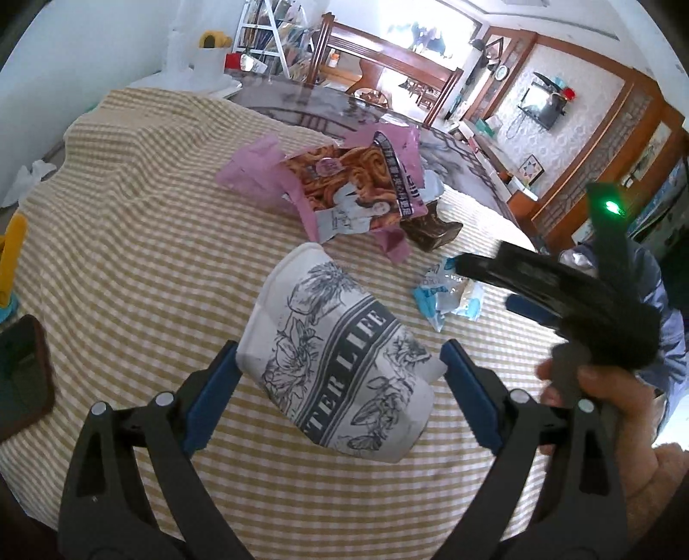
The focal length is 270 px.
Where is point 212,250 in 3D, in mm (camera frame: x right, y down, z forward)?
(-107, -16, 199)

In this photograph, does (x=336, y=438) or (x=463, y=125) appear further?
(x=463, y=125)

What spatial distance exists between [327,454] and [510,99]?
4.259 metres

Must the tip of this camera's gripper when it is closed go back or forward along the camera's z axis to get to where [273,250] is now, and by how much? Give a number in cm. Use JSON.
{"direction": "forward", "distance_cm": 9.0}

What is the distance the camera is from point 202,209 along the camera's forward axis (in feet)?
0.717

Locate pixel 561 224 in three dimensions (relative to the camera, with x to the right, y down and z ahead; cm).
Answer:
(200.9, -42.6, 179.4)

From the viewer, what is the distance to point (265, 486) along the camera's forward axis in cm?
11.5

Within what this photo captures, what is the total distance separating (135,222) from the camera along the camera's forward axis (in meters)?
0.181

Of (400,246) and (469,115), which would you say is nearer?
(400,246)

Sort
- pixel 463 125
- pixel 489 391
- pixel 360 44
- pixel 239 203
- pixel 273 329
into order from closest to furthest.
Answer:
pixel 489 391, pixel 273 329, pixel 239 203, pixel 360 44, pixel 463 125

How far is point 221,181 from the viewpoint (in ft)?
0.720

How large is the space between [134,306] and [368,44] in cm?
76.6

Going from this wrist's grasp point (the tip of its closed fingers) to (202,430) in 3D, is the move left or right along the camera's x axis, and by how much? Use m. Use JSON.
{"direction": "left", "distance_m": 0.046}

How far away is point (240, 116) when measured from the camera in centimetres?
32.4

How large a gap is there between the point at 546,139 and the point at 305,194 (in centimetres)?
327.3

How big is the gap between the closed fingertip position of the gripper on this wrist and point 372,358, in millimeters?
45

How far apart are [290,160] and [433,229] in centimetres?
18.2

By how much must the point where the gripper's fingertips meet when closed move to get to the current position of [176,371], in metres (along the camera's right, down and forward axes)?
(-0.107, 0.031, 0.006)

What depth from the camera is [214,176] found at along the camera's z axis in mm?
248

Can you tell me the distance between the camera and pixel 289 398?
0.301ft

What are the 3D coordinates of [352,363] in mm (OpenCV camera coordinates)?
(3, 32, 88)

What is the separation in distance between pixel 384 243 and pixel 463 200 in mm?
242

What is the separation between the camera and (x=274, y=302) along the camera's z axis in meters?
0.104

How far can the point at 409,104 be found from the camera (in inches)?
144.76

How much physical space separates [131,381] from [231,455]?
0.263 ft

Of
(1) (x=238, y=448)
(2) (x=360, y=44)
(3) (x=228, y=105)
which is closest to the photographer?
(1) (x=238, y=448)

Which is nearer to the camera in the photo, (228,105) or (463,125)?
(228,105)
